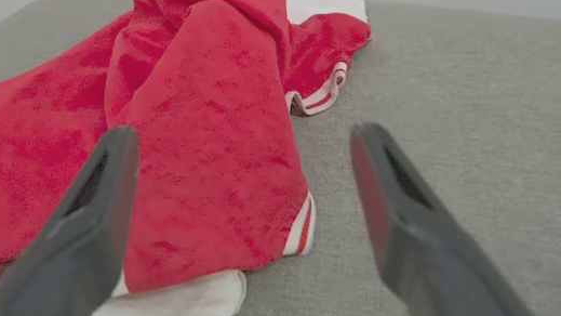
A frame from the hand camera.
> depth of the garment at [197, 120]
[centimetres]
Its depth is about 22.3 centimetres.
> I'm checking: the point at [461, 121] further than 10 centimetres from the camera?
yes
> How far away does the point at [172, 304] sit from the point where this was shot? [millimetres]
The point at [172, 304] sits about 228 millimetres away.
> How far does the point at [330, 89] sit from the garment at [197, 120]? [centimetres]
That's roughly 12.3 centimetres.
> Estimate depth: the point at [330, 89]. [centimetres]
32.4 centimetres.
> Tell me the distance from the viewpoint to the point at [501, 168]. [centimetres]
28.8 centimetres from the camera.
